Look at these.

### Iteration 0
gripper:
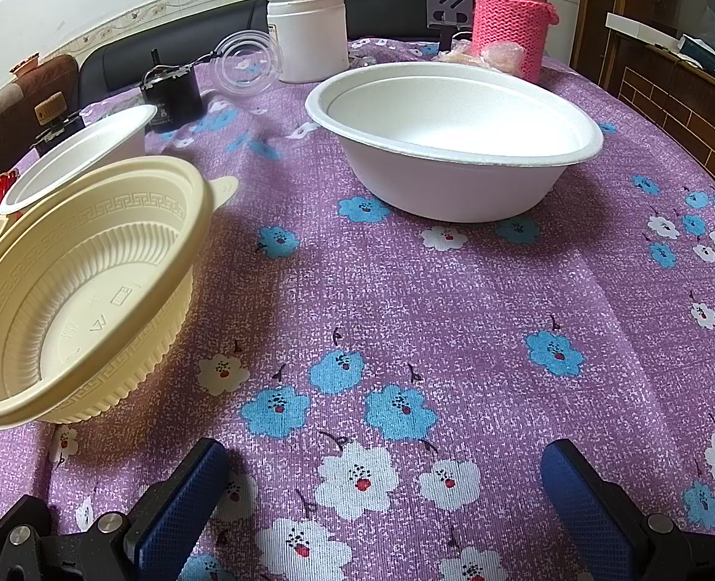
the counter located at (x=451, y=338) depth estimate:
13.8 centimetres
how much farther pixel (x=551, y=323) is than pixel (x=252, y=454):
2.9 centimetres
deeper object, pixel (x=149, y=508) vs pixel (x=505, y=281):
pixel (x=505, y=281)
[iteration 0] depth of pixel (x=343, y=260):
16.9 centimetres

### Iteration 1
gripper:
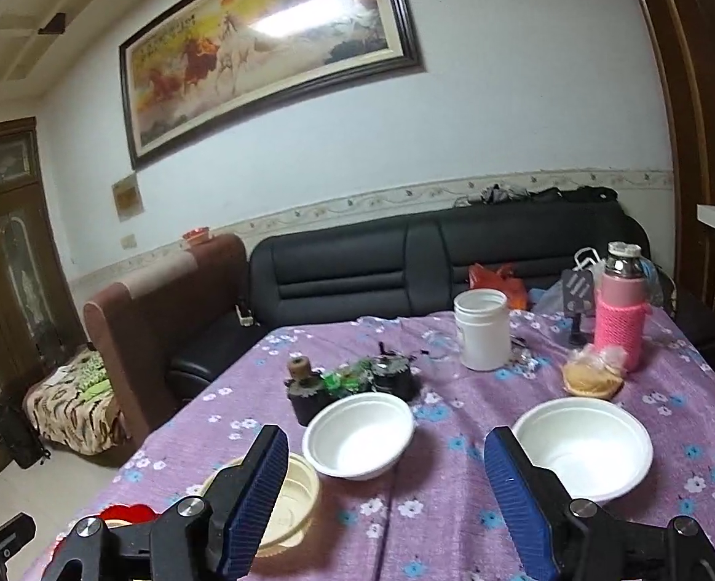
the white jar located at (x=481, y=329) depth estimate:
52.7 centimetres
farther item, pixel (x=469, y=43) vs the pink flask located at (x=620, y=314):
pixel (x=469, y=43)
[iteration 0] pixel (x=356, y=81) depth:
20.6 centimetres
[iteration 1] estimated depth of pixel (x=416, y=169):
170.1 centimetres
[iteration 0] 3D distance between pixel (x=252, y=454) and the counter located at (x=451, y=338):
8.3 centimetres
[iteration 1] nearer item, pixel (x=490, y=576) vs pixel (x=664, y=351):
pixel (x=490, y=576)
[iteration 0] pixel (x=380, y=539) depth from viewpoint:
9.1 centimetres
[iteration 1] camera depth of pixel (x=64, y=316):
262.4 centimetres
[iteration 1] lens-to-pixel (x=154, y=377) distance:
139.6 centimetres
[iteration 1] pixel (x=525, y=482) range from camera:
7.7 centimetres
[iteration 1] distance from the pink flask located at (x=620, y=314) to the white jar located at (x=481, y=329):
20.5 centimetres
